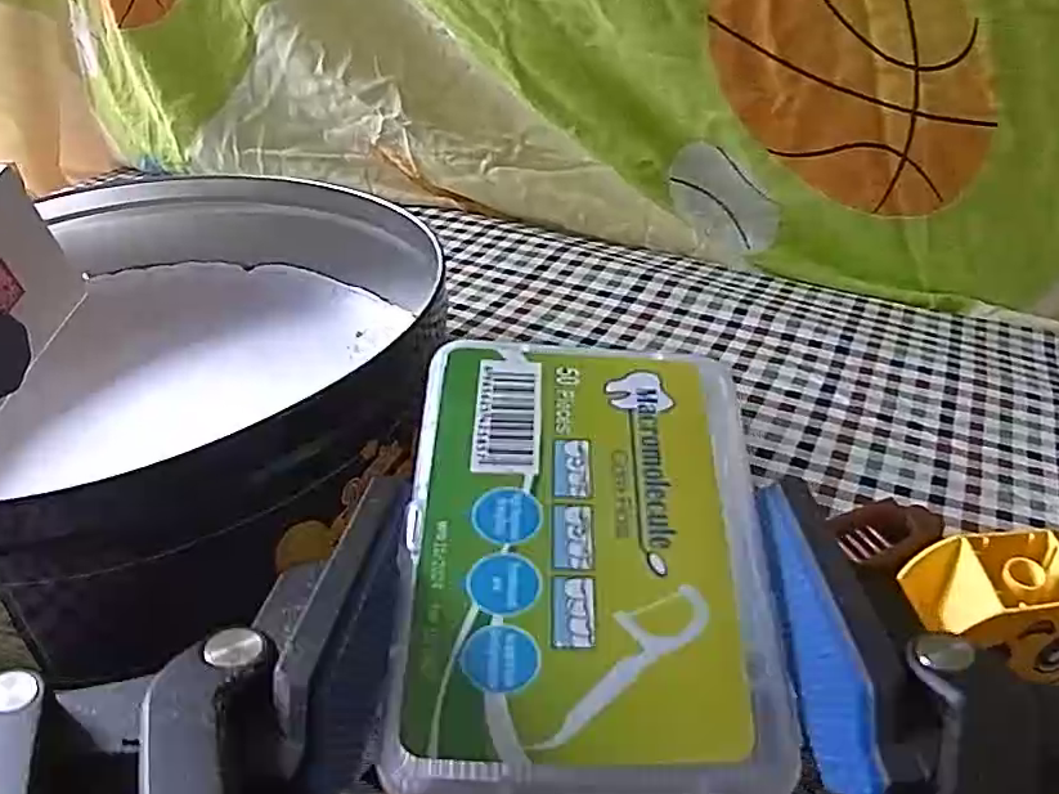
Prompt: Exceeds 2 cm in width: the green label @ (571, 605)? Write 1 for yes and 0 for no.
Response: 1

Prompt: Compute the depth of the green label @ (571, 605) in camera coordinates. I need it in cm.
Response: 9.6

